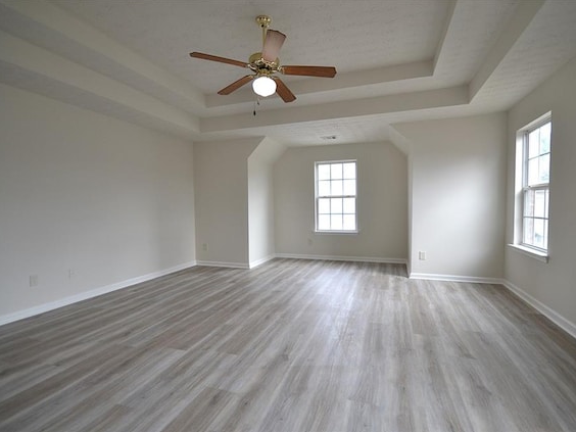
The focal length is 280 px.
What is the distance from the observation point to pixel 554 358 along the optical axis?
211 centimetres

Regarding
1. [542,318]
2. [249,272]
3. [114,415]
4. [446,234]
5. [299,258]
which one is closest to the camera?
[114,415]

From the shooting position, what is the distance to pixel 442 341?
2.42 metres

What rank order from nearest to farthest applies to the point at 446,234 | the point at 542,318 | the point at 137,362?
1. the point at 137,362
2. the point at 542,318
3. the point at 446,234

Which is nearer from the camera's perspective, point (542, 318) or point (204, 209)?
point (542, 318)

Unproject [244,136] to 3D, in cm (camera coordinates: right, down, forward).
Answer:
(-79, -146, 517)

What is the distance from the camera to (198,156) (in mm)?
5616

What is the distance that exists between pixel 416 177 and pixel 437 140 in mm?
617

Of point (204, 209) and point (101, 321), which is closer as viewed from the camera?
point (101, 321)

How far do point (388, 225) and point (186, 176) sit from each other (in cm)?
417

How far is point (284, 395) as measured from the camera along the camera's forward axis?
1.77m

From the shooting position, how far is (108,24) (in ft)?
8.43

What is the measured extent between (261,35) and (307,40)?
1.50 ft

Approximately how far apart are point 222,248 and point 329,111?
3225 millimetres

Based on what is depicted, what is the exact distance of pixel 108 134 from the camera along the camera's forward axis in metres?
3.98

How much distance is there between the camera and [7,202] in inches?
116

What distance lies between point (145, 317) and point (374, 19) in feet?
12.1

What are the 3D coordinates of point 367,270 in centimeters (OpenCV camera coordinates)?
(146, 100, 517)

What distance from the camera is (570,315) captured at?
252 cm

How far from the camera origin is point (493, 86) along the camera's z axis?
306 centimetres

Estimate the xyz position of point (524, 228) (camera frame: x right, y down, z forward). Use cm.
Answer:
(309, 16, 365)

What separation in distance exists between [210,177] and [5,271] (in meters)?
3.25

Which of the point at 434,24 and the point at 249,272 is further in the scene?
the point at 249,272
